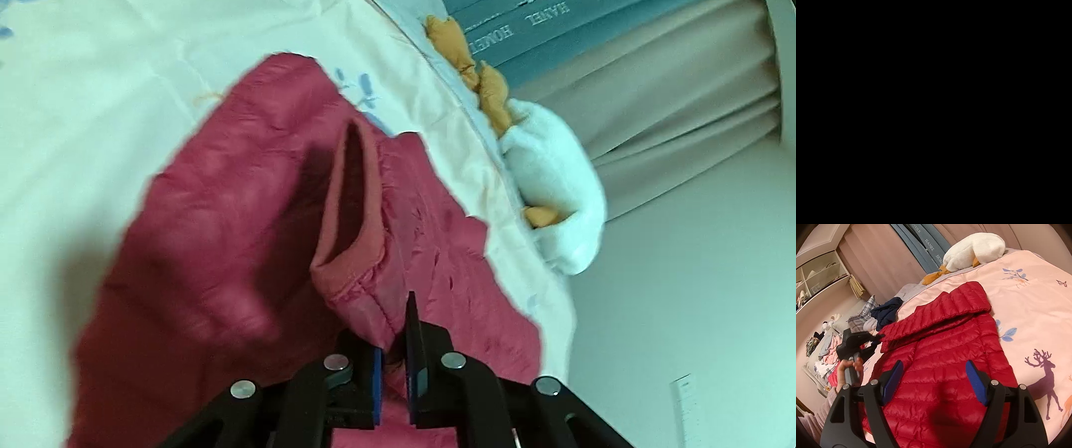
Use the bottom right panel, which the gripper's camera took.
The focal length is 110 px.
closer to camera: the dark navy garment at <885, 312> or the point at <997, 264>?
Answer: point at <997, 264>
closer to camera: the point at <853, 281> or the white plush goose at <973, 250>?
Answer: white plush goose at <973, 250>
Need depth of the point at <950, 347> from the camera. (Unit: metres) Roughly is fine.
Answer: 0.21
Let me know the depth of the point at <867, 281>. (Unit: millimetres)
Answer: 1332
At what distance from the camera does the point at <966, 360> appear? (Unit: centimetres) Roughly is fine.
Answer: 17
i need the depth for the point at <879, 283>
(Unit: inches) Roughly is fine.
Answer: 53
